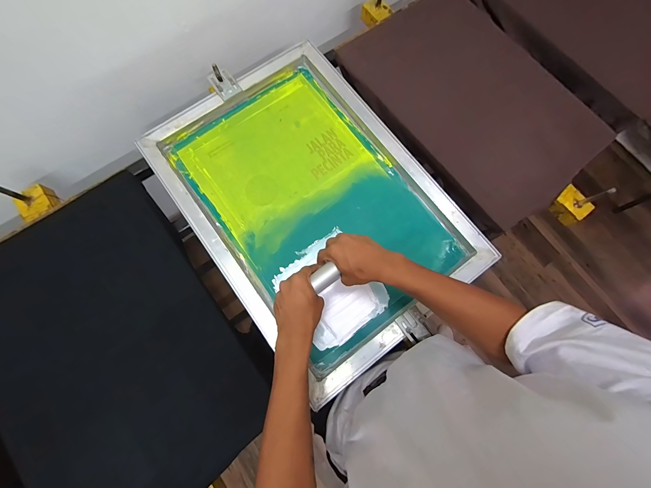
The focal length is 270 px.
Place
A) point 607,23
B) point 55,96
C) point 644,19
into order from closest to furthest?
point 55,96 < point 644,19 < point 607,23

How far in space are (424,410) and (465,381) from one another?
0.217 ft

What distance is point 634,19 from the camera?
2.778 ft

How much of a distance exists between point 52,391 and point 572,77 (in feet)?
4.590

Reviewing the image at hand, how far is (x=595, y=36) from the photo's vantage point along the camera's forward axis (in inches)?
37.80

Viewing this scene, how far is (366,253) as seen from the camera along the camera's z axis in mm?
413

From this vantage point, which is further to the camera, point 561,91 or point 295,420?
point 561,91

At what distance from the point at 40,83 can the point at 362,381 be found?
97.0 centimetres

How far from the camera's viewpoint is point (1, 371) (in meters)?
0.498

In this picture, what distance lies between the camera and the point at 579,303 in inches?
57.88

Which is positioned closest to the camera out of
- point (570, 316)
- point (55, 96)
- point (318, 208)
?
point (570, 316)

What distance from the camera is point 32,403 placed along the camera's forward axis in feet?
1.624

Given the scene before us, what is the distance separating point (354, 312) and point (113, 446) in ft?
1.533

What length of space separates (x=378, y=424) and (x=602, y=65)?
4.804 ft

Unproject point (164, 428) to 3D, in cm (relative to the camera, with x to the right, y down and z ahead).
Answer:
(-27.4, 31.5, 46.5)

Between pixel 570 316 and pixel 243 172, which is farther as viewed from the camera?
pixel 243 172

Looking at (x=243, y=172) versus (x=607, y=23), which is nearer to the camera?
(x=243, y=172)

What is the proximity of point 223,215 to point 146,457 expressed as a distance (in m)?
0.440

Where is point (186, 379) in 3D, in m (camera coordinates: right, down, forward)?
(-0.270, 0.265, 0.532)

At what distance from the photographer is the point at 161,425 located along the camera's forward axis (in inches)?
18.23

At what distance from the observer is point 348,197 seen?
0.594m

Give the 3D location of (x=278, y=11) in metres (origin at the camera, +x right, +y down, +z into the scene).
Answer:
(-0.117, -0.571, 0.671)

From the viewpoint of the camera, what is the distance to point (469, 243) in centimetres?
56.1
